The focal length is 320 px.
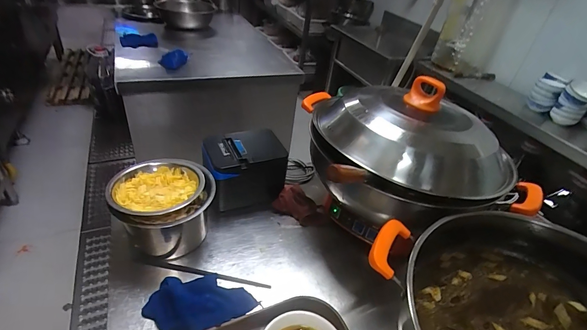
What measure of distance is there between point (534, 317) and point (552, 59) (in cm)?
180.6

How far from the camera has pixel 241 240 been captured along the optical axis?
70.8 centimetres

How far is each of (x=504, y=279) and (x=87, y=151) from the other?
2427 mm

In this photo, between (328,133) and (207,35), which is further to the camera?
(207,35)

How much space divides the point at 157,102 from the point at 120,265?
86.5 cm

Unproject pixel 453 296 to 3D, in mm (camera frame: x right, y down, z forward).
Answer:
(247, 202, 493)

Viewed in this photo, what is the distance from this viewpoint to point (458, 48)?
1923 millimetres

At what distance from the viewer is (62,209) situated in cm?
177.9

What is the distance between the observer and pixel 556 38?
5.512 ft

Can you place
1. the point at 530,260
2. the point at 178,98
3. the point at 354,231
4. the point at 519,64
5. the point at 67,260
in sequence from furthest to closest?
the point at 519,64 > the point at 67,260 > the point at 178,98 > the point at 354,231 > the point at 530,260

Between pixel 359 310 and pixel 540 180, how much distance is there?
4.568 ft

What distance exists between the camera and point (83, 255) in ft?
5.001

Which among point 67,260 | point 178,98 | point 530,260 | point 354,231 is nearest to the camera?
point 530,260

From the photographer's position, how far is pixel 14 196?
1.732 m

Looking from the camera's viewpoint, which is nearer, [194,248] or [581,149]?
[194,248]

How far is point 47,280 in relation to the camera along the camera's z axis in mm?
1464

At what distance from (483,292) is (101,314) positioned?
1.442 metres

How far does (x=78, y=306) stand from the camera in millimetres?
1359

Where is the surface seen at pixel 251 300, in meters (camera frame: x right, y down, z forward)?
(-0.078, 0.250, 0.591)

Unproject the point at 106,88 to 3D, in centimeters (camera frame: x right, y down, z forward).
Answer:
(-134.3, -55.0, 229.7)

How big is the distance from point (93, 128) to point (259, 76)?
1747mm

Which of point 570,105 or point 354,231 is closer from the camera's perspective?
point 354,231

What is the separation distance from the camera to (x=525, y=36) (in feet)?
5.787
